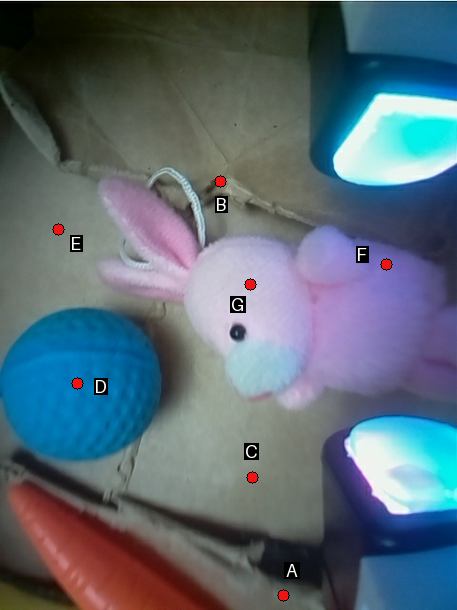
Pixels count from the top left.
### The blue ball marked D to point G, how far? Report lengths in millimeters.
45 mm

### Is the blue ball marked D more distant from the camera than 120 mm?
no

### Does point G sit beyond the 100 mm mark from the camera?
no

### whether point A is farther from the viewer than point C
no

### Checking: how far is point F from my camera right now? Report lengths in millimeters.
69 mm

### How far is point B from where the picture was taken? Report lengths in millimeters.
97 mm

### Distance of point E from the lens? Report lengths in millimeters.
99 mm

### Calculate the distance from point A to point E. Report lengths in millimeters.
128 mm

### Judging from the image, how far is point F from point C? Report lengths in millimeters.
76 mm

